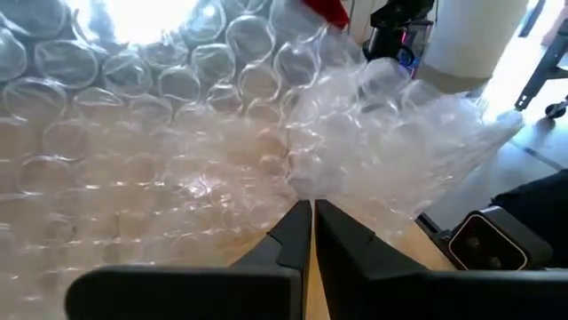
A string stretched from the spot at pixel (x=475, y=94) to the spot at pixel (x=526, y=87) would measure 66.9 centimeters.
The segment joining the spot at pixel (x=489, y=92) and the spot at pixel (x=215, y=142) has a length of 292.1 centimeters.
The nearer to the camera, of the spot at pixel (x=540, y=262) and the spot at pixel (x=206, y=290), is the spot at pixel (x=206, y=290).
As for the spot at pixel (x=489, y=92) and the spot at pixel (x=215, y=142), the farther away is the spot at pixel (x=489, y=92).
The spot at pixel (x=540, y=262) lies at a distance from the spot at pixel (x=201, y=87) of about 23.1 centimeters.
